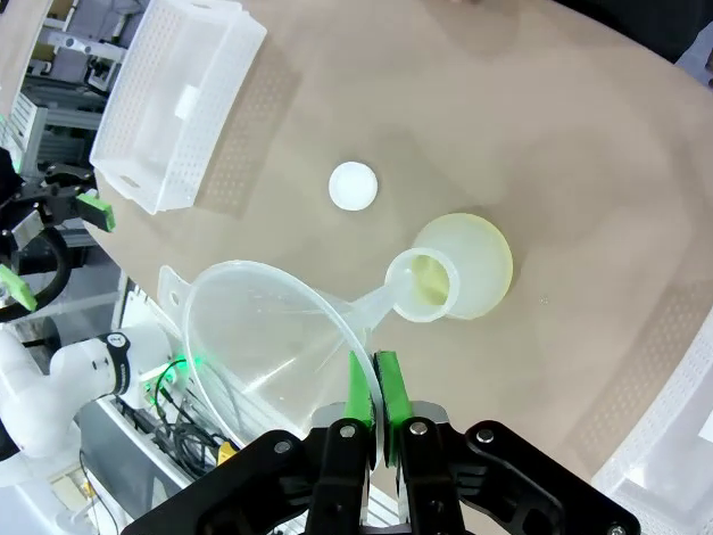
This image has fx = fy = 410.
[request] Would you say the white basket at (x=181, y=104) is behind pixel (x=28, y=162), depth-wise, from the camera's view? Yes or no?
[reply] no
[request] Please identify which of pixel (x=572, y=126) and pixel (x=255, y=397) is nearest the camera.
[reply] pixel (x=255, y=397)
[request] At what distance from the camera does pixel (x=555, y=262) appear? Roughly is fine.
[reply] 37 centimeters
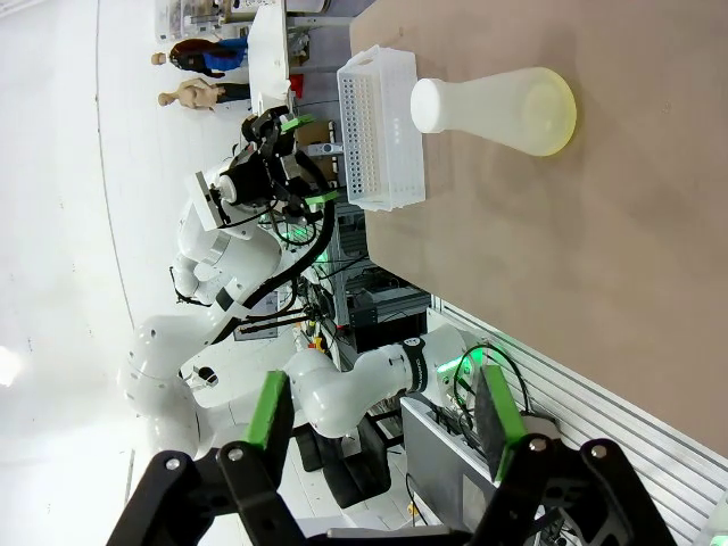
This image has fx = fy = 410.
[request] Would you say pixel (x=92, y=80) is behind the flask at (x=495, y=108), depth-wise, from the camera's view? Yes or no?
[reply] yes
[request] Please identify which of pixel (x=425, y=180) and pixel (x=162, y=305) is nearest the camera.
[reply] pixel (x=425, y=180)
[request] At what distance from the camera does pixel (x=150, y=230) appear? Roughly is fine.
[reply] 405 centimeters
